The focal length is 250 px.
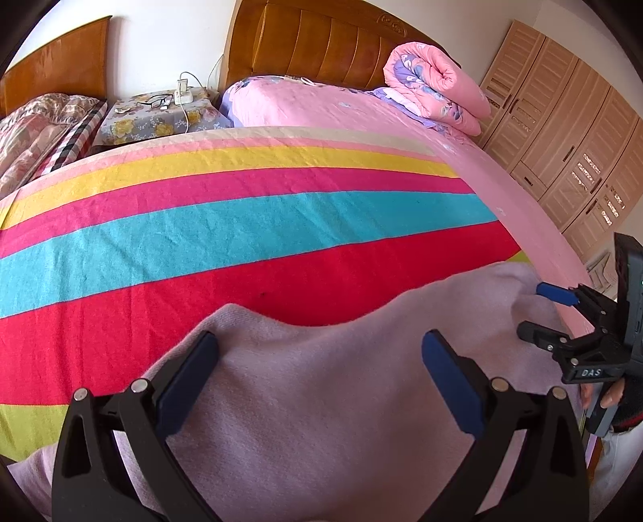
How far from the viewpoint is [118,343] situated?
3.84 inches

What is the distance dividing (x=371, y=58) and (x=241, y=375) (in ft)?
5.127

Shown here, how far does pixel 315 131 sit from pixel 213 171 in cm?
16.7

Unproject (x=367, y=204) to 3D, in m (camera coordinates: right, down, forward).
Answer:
(0.046, -0.057, 0.232)

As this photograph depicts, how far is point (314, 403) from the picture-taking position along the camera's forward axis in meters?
0.101

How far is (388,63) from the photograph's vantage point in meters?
1.040

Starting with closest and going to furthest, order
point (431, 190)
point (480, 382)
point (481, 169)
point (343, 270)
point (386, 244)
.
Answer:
point (480, 382) → point (343, 270) → point (386, 244) → point (431, 190) → point (481, 169)

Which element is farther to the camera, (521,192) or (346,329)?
(521,192)

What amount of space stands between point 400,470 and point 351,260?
14.4 centimetres

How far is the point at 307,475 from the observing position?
0.264ft

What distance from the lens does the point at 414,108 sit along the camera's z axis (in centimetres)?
102.3

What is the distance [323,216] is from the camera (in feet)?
0.664

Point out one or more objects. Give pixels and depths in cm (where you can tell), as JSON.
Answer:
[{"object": "striped blanket", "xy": [241, 233], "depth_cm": 16.8}, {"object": "nightstand", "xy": [161, 117], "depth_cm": 65.5}, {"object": "wooden headboard", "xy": [330, 44]}, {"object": "wardrobe", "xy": [571, 141]}, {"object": "rolled pink quilt", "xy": [434, 88], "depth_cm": 90.8}]

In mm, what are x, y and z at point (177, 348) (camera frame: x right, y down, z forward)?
(-62, 37, 90)

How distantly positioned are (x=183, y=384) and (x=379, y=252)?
0.545 feet

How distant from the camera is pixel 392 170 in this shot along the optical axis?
298 mm

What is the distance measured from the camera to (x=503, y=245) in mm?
293

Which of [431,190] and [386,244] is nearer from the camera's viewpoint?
[386,244]
